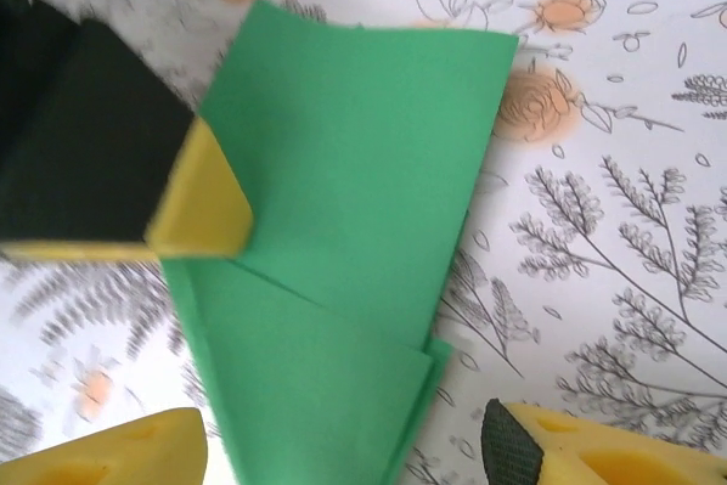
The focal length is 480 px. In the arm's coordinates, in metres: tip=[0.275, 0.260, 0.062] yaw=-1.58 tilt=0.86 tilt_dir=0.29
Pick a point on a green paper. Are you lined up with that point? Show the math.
Green paper: at (353, 131)
Spot straight below the gripper: (394, 427)
Gap right in the picture ≈ -0.008 m
Gap up in the picture ≈ 0.093 m
Picture right, in the arm's axes = (cos(yaw), sin(yaw)) = (cos(-1.58), sin(-1.58)) = (-0.009, -1.000)
Picture up, in the arm's axes = (-sin(yaw), cos(yaw)) = (1.000, -0.009)
Move = gap right * picture right + gap up * picture up = -0.008 * (-0.009, -1.000) + 0.093 * (1.000, -0.009) = (0.093, 0.007) m
New position = tip + move = (0.275, 0.260) + (0.093, 0.007) = (0.368, 0.267) m
Length of the move = sqrt(0.093^2 + 0.007^2) = 0.093 m
Lined up (within 0.02 m)? 0.093 >= 0.02, so no
